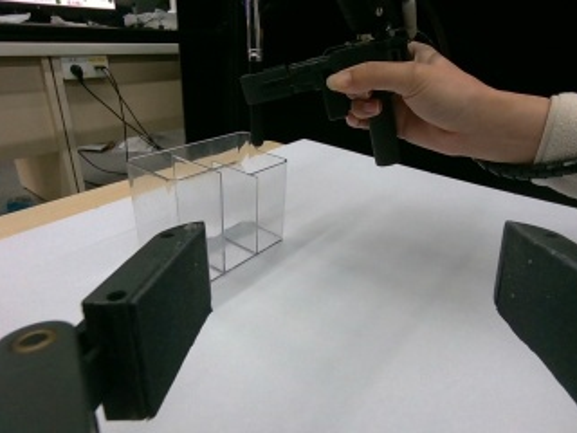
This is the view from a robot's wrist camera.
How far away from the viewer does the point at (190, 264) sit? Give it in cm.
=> The point at (190, 264) sits 8.7 cm from the camera.
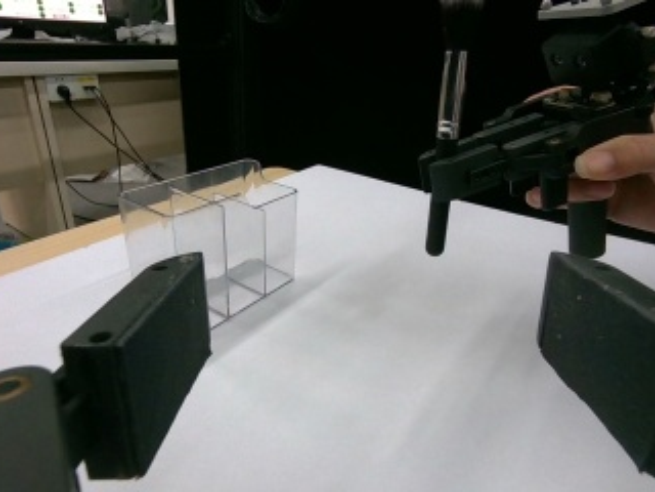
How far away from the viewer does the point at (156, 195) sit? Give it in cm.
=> The point at (156, 195) sits 32.3 cm from the camera.
